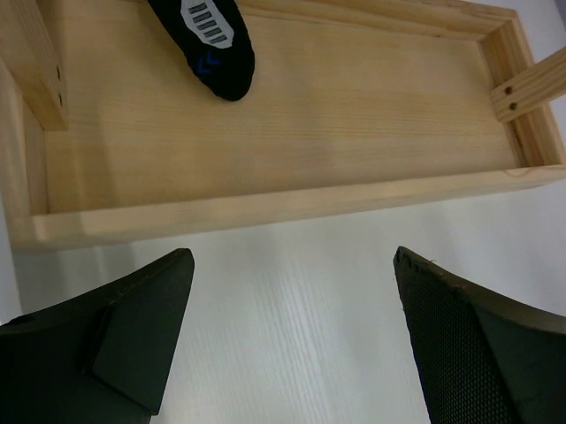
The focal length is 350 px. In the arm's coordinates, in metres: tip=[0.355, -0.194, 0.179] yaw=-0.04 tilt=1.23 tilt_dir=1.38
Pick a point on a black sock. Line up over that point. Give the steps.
Black sock: at (207, 28)
Spot straight below the gripper: (220, 290)
Gap right in the image ≈ -0.036 m
Gap up in the image ≈ 0.203 m
Image right, in the arm's axes = (cos(yaw), sin(yaw)) = (cos(-0.04), sin(-0.04)) = (0.999, -0.040)
Image up, in the arm's axes = (-sin(yaw), cos(yaw)) = (0.040, 0.999)
Move = gap right * image right + gap up * image up = -0.036 * (0.999, -0.040) + 0.203 * (0.040, 0.999) = (-0.028, 0.204) m
Target = tip + move = (0.355, -0.194) + (-0.028, 0.204) = (0.327, 0.010) m
Distance to move = sqrt((-0.028)^2 + 0.204^2) = 0.206 m
Lined up already (within 0.02 m)? 0.206 >= 0.02, so no
